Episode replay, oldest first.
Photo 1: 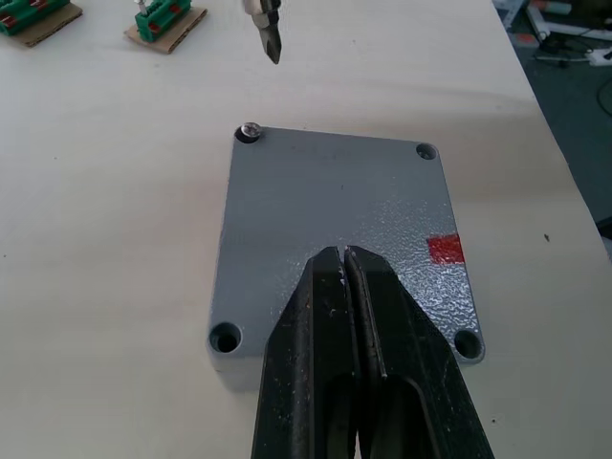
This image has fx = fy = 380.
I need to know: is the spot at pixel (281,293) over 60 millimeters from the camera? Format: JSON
{"result": true}
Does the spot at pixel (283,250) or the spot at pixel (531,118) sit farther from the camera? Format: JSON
{"result": "spot at pixel (531,118)"}
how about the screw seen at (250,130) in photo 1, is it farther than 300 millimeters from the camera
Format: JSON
{"result": false}
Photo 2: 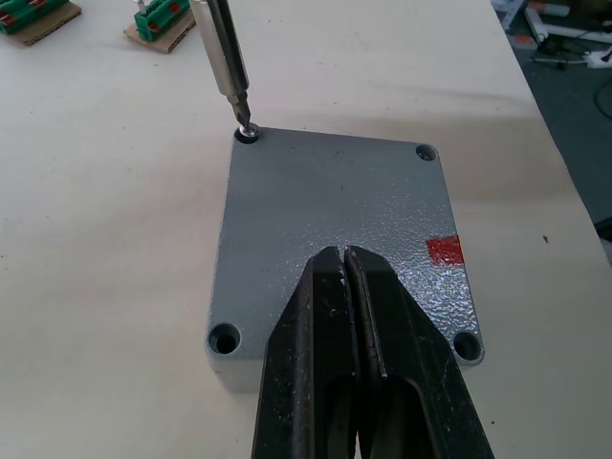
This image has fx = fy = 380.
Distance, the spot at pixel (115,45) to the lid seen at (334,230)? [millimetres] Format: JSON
{"result_mm": 202}
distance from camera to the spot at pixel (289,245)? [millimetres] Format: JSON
{"result_mm": 103}
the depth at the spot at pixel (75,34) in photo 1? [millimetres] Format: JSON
{"result_mm": 225}
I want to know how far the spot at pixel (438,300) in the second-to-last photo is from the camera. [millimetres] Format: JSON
{"result_mm": 102}
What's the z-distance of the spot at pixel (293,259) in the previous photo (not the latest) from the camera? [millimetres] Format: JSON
{"result_mm": 105}
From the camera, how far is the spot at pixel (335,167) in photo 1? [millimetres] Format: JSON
{"result_mm": 123}
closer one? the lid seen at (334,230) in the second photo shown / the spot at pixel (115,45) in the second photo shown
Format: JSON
{"result": "lid seen at (334,230) in the second photo shown"}
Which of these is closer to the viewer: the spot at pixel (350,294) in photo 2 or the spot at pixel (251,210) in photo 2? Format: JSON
{"result": "spot at pixel (350,294) in photo 2"}
